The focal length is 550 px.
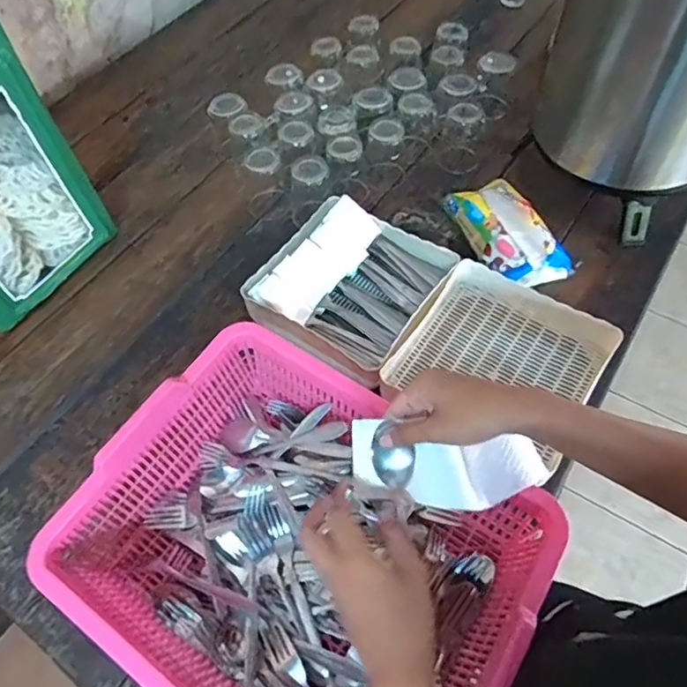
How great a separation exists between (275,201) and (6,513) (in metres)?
0.551

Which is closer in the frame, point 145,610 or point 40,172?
point 145,610

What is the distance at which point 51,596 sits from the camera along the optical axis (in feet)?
1.531

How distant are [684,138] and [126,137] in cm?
86.4

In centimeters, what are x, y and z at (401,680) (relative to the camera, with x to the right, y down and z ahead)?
(3.7, 21.3, 35.6)

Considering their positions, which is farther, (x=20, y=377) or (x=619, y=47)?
(x=20, y=377)

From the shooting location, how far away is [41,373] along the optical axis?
714 mm

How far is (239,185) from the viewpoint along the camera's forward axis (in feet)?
2.841

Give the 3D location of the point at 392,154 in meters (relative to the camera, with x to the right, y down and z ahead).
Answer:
(0.075, -0.288, 0.828)

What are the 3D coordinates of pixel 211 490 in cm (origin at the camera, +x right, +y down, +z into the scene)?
(-14.1, 15.7, 59.0)

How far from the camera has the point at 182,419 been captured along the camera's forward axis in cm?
58.6

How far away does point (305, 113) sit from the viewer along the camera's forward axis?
84.8 centimetres

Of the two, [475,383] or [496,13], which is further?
[496,13]

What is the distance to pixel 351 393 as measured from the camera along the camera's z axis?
55.9 centimetres

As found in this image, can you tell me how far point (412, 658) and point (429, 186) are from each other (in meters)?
0.671

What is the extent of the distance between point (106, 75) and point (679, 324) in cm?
152.4

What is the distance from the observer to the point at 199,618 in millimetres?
533

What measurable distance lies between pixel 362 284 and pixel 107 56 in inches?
32.13

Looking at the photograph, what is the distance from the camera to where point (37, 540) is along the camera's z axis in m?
0.487

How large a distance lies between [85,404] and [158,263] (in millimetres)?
235

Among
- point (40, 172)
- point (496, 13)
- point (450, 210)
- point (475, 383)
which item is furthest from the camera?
point (496, 13)

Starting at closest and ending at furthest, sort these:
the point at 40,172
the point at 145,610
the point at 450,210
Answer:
1. the point at 145,610
2. the point at 40,172
3. the point at 450,210

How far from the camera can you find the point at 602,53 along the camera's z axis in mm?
621
